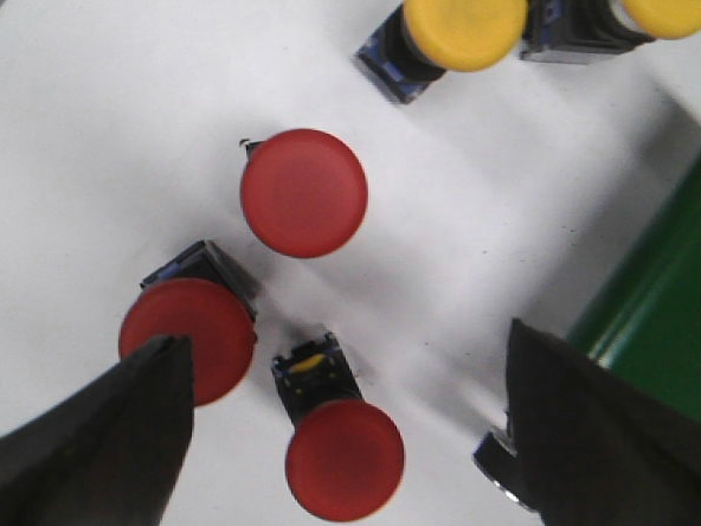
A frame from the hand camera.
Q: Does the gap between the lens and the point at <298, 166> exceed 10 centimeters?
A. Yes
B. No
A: A. Yes
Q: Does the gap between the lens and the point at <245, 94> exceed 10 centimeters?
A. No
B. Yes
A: B. Yes
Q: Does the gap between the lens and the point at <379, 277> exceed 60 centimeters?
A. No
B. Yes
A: A. No
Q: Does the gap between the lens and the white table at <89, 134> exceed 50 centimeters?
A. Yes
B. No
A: B. No
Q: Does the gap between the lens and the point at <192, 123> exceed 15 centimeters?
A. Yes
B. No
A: A. Yes
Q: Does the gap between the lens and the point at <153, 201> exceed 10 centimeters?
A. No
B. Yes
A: B. Yes
